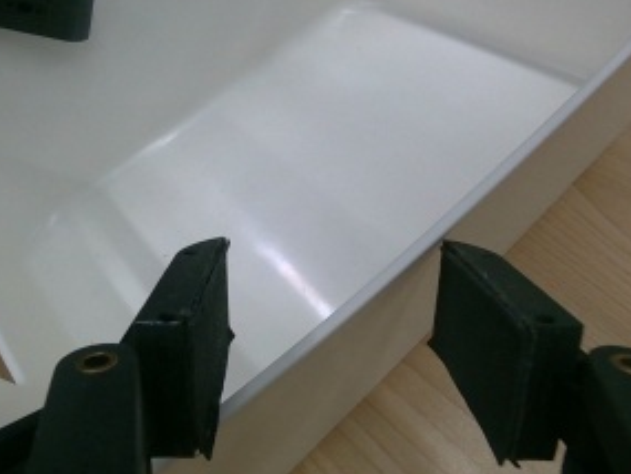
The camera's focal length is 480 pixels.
Would the bin at column 288, row 136 be more than 23 inches from the camera in this shot?
nope
Where along the depth axis is the spot at column 355, row 441, counting from the camera?
approx. 6.5 inches
I want to know how far the bin at column 288, row 136 is from the spot at column 629, row 284.
approx. 6.5 inches
I want to know how far the spot at column 171, row 242 is from the camera.
approx. 9.0 inches
The spot at column 91, row 38 or the spot at column 240, row 362: which one is nearer the camera?
the spot at column 240, row 362
Where along the depth axis is the spot at column 266, row 207, counting from the camera?
approx. 9.1 inches
Compute the depth of the spot at column 629, row 284 in camera coordinates.
approx. 7.2 inches
Could you work out the distance between the spot at column 91, row 38 and the spot at column 266, row 207?
approx. 4.5 inches
